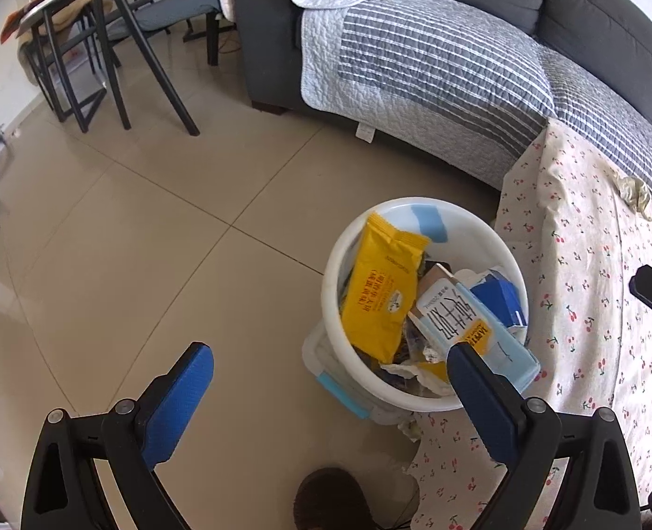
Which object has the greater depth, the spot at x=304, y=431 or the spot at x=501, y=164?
The spot at x=501, y=164

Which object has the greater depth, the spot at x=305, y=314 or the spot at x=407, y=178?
The spot at x=407, y=178

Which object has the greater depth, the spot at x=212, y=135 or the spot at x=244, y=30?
The spot at x=212, y=135

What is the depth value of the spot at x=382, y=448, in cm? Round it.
Roughly 43 centimeters

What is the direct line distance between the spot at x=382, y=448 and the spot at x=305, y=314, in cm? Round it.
Roughly 29 centimeters

